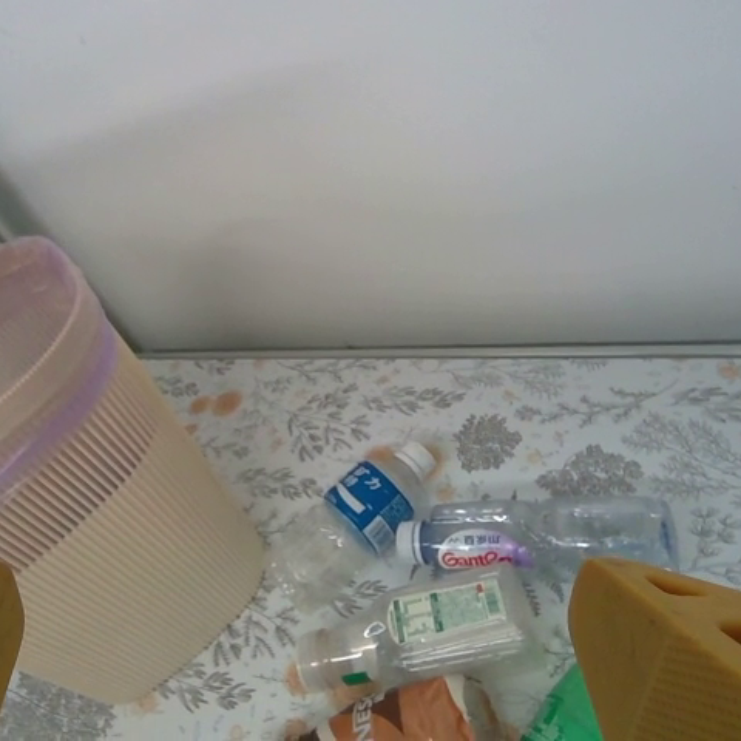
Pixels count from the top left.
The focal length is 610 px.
Operator: Which way, right or left in the camera's view, would the red-labelled bottle at 537,536 move if kicked on the side turned away from the blue-labelled bottle at 365,502?
Robot: Left
Operator: Suppose the image is mirrored so that its top and bottom trade places. Is the red-labelled bottle at 537,536 then on the right or left side?
Robot: Right
Operator: After turning the picture upside down, would the green-and-white-labelled bottle at 420,615 end up nearer the bottom edge than the blue-labelled bottle at 365,502?
Robot: No
